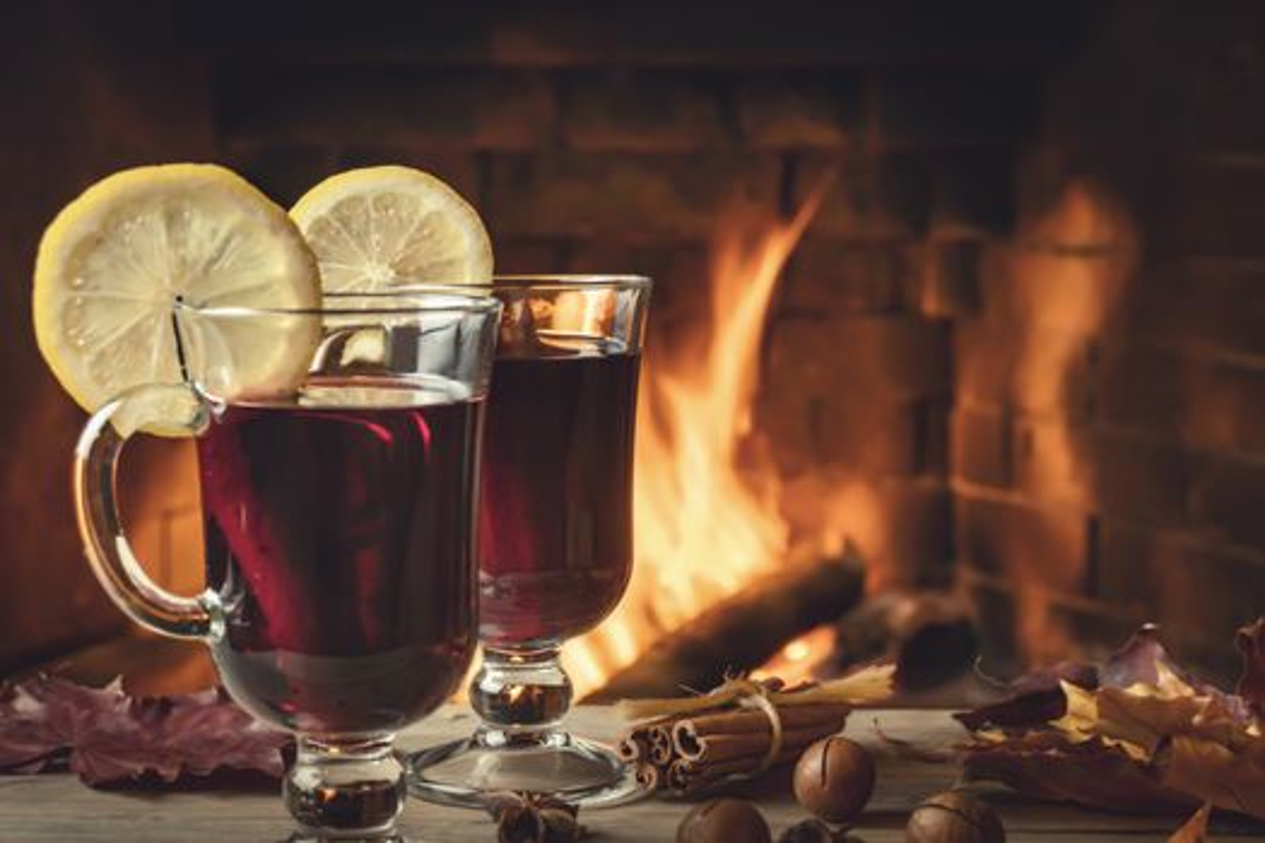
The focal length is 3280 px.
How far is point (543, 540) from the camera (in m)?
0.92
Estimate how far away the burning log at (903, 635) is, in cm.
171.0
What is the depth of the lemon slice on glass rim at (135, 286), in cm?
85.5
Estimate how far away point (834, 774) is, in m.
0.87
